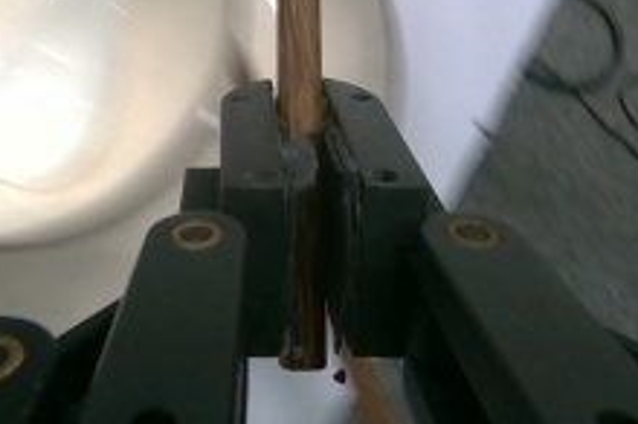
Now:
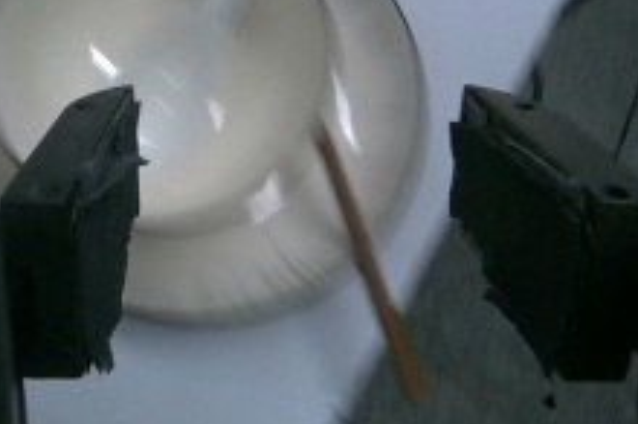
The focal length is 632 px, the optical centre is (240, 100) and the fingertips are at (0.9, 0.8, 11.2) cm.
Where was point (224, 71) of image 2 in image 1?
[124, 35]
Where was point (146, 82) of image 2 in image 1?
[34, 61]
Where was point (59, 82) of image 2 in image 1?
out of view
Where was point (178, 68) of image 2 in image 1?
[68, 41]
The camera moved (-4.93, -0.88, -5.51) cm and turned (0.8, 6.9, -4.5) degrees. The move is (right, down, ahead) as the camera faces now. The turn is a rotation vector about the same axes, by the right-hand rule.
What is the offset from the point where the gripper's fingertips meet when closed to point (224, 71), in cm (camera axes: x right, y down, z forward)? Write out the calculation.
Match in image 1: (124, 35)
Lens distortion: small
With the camera's turn undone = (124, 35) rotated by (-0.8, -6.9, 4.5) degrees = (49, 30)
Shift in x = 49 - 224 = -175 px
Pixels from centre = 49 - 240 = -191 px
Depth = (focal length × move right - pixels from centre × move ahead) / shift = (632 × (-4.93) - (-191) × (-5.51)) / (-175) = (-3115.76 - 1052.41) / (-175) = -4168.17 / (-175) = 23.8 cm
Right of the camera = (x - centre x) × depth / focal length = (224 - 240) × 23.8 / 632 = -0.6 cm
Down from the camera = (y - centre y) × depth / focal length = (71 - 100) × 23.8 / 632 = -1.1 cm
Offset = (right, down, depth) - fingertips = (-0.6, -1.1, 23.8) - (0.9, 0.8, 11.2) = (-1.5, -1.9, 12.6) cm
Between the fingers? no
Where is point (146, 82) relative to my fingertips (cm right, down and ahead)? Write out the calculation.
Match in image 1: (34, 61)
Lens distortion: small
With the camera's turn undone = (34, 61) rotated by (-0.8, -6.9, 4.5) degrees = (-50, 48)
Shift in x = -50 - 146 = -196 px
Pixels from centre = -50 - 240 = -290 px
Depth = (focal length × move right - pixels from centre × move ahead) / shift = (632 × (-4.93) - (-290) × (-5.51)) / (-196) = (-3115.76 - 1597.9) / (-196) = -4713.66 / (-196) = 24.0 cm
Right of the camera = (x - centre x) × depth / focal length = (146 - 240) × 24.0 / 632 = -3.6 cm
Down from the camera = (y - centre y) × depth / focal length = (82 - 100) × 24.0 / 632 = -0.7 cm
Offset = (right, down, depth) - fingertips = (-3.6, -0.7, 24.0) - (0.9, 0.8, 11.2) = (-4.5, -1.5, 12.8) cm
Between the fingers? no
